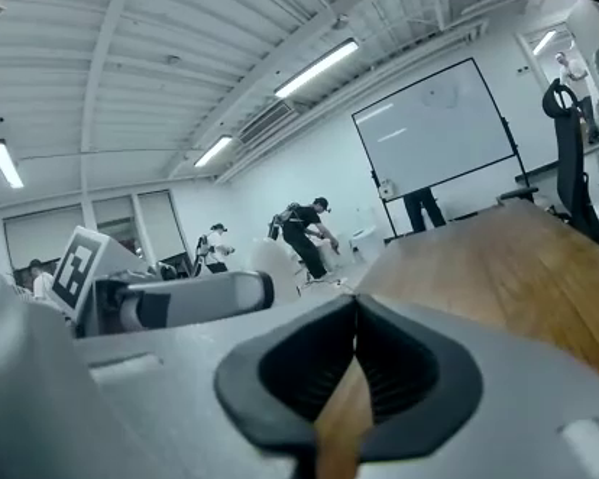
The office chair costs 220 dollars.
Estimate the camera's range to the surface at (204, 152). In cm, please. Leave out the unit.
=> 356
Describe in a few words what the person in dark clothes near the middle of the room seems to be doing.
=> Bending forward and reaching with both arms
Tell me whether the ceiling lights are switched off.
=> No, they are on.
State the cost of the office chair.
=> The office chair costs 220 dollars.
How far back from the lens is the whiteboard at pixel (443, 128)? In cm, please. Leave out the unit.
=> 133
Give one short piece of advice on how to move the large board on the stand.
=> Hold its frame with both hands and move it slowly so it doesn't tip.
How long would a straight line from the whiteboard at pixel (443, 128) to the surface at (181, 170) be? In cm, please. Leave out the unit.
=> 468
